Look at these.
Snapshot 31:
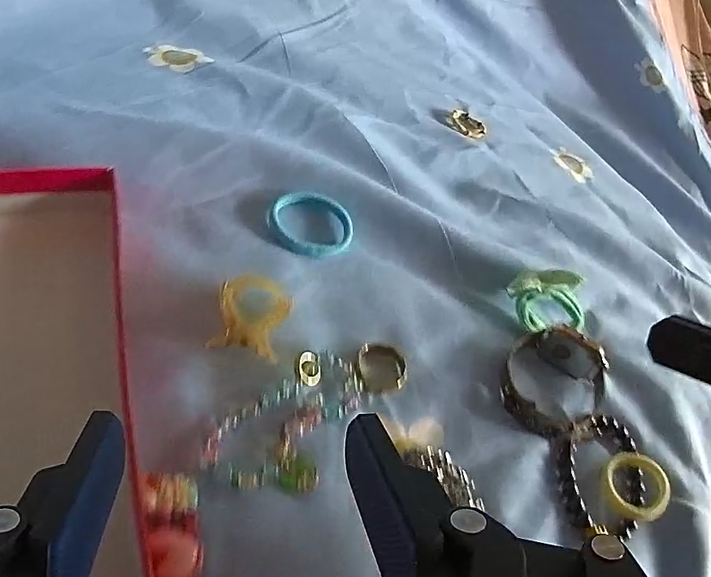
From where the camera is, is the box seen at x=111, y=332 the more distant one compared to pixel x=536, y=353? No
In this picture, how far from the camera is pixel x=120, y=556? About 13.1 centimeters
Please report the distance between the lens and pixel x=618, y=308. About 29.1 centimeters
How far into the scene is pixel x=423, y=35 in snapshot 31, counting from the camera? About 44.4 centimeters
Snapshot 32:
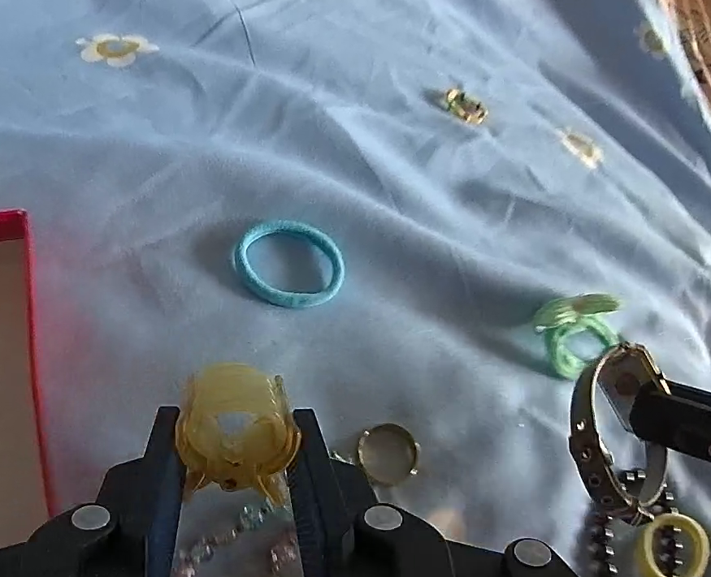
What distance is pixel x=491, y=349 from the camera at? About 20.8 centimeters
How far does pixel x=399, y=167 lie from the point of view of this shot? About 25.4 centimeters
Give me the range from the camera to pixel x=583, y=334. About 23.0 centimeters
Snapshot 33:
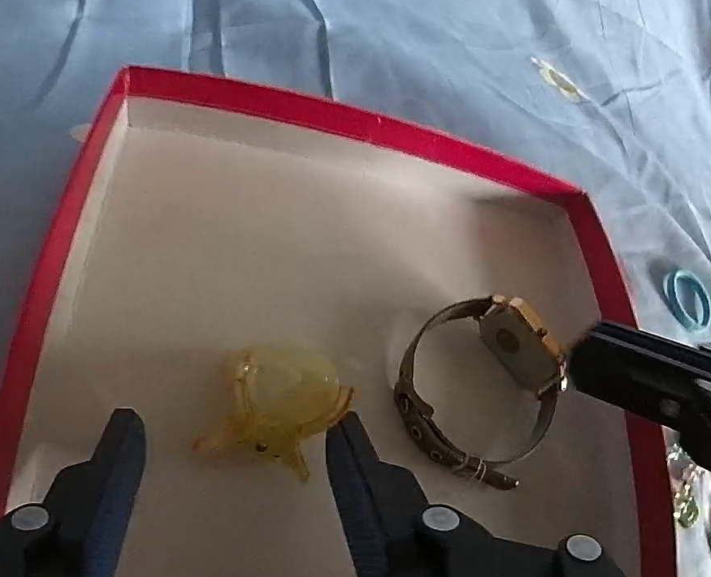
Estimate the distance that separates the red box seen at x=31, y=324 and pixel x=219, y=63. About 18.2 centimeters
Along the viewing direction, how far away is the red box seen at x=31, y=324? About 9.9 centimeters
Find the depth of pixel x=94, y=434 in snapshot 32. About 13.9 centimeters
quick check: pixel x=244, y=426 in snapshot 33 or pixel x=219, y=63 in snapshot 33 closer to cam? Pixel x=244, y=426 in snapshot 33
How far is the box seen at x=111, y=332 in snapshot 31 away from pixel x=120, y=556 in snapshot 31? About 9.1 centimeters
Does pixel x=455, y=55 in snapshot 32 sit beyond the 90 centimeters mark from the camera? No
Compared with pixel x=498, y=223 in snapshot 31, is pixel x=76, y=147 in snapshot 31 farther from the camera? No
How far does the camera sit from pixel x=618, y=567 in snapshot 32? About 16.2 centimeters
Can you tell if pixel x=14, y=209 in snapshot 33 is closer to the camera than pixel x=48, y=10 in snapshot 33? Yes
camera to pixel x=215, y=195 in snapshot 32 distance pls About 19.6 centimeters
